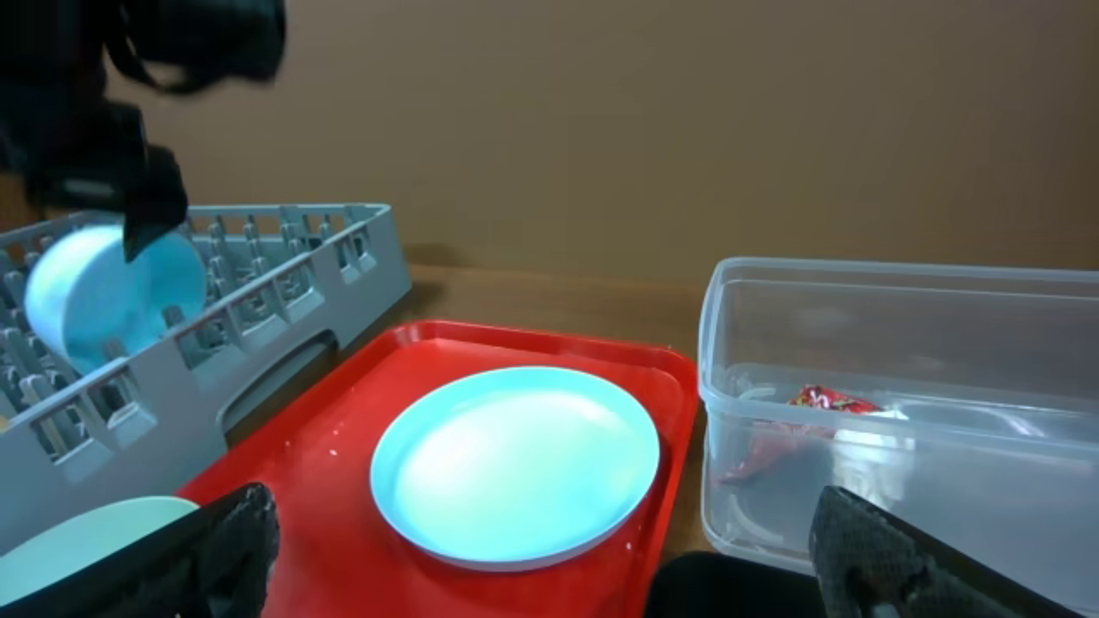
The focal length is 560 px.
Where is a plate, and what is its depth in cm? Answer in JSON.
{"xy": [517, 457], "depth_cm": 37.5}
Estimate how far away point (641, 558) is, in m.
0.296
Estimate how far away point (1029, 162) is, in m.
0.467
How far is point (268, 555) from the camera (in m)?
0.094
